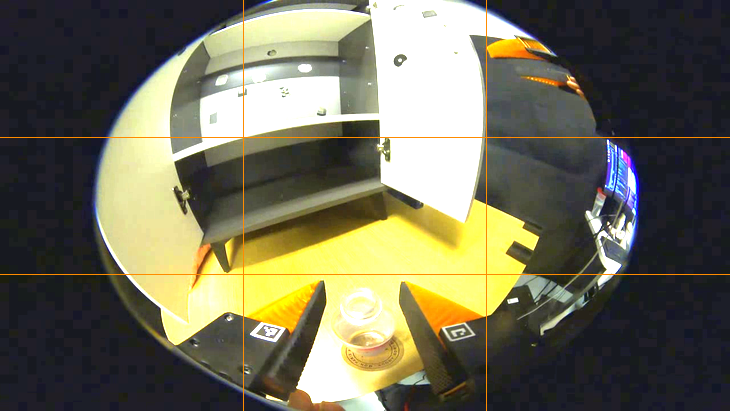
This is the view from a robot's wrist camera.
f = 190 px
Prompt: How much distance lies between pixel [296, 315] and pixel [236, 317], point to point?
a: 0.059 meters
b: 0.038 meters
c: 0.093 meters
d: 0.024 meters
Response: b

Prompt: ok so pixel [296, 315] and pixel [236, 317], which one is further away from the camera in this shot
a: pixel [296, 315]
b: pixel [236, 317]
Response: a

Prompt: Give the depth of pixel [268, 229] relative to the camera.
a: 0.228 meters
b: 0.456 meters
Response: b

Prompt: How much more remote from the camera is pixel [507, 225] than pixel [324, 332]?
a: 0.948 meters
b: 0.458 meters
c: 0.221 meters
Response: c

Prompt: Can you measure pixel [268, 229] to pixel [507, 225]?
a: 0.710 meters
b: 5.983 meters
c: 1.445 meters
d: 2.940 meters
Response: a

